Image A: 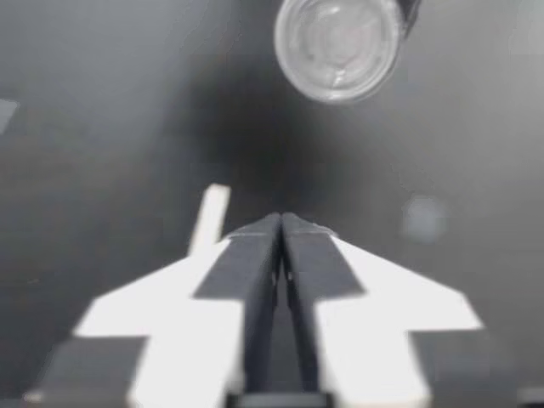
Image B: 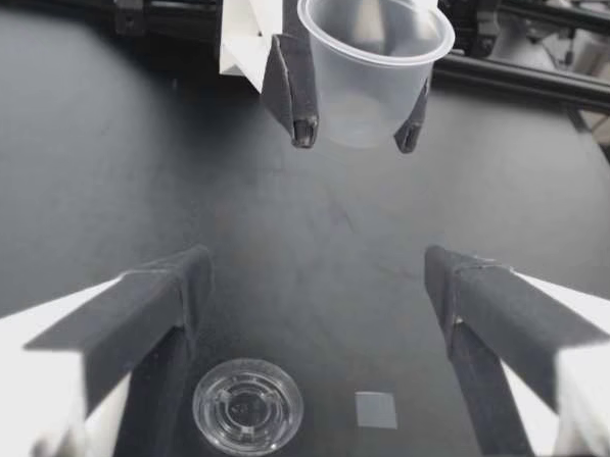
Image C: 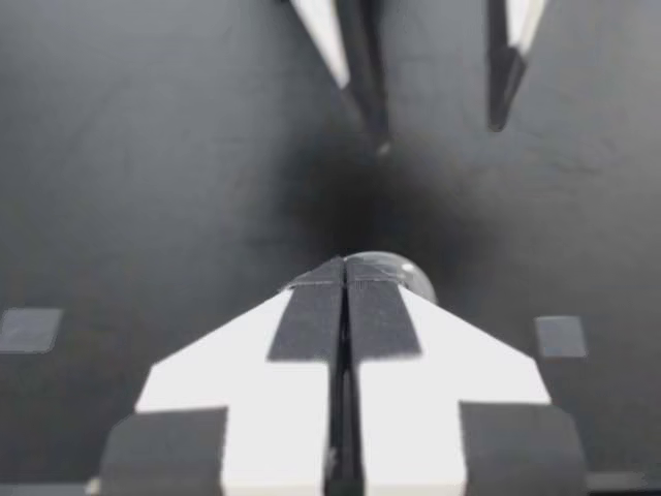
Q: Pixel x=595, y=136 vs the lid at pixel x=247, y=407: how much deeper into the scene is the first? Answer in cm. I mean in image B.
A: 27.9 centimetres.
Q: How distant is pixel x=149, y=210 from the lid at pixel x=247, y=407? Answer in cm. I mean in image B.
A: 13.2 centimetres.
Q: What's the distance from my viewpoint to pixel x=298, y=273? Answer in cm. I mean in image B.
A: 35.3 centimetres.
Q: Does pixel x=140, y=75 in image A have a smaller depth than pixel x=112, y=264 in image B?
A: Yes.
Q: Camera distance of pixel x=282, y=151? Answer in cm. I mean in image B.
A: 42.8 centimetres.
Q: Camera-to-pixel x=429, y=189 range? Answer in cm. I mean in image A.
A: 29.1 centimetres.
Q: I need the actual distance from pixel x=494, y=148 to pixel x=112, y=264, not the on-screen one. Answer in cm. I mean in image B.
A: 29.3 centimetres.
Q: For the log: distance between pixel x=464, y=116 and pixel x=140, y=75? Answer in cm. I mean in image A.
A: 19.0 centimetres.
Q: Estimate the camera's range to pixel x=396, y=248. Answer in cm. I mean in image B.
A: 38.3 centimetres.
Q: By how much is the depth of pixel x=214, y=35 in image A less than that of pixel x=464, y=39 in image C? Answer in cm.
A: 5.7 centimetres.
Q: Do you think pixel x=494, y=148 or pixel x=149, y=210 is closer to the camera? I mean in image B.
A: Pixel x=149, y=210.
